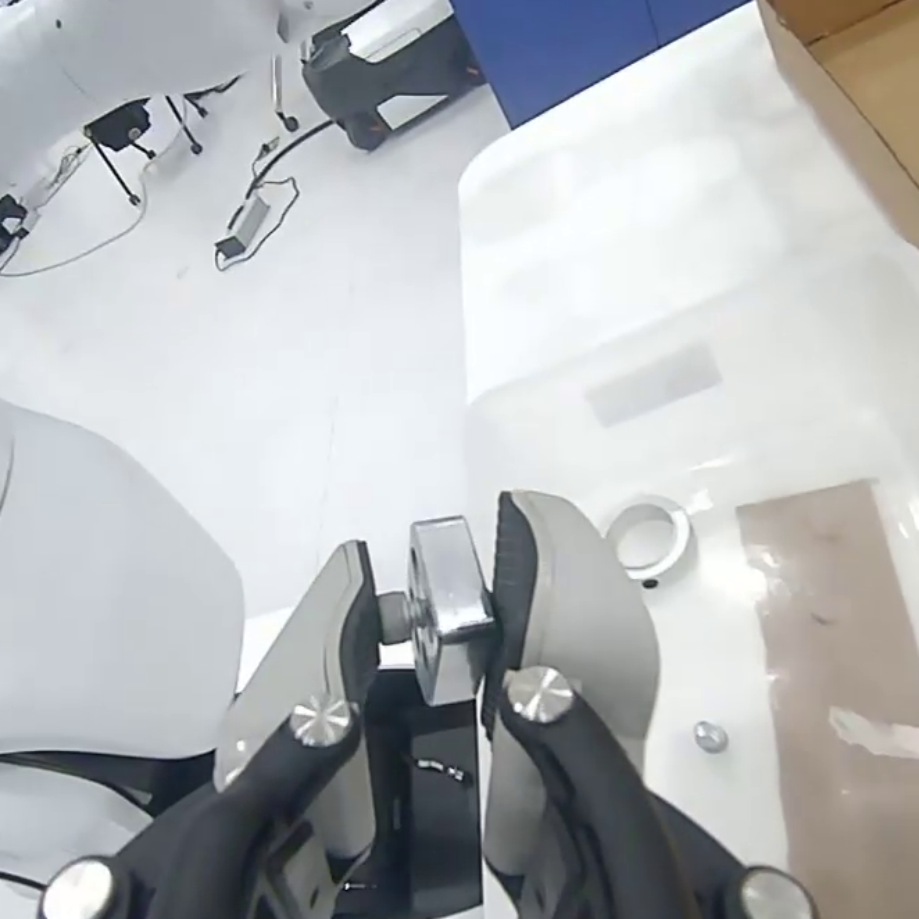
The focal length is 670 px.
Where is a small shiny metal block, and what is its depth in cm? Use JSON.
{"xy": [449, 614], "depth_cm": 11.3}
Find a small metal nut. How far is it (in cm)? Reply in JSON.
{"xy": [711, 735], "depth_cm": 28.8}
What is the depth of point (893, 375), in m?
0.309
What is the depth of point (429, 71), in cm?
195.9
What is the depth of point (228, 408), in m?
1.894
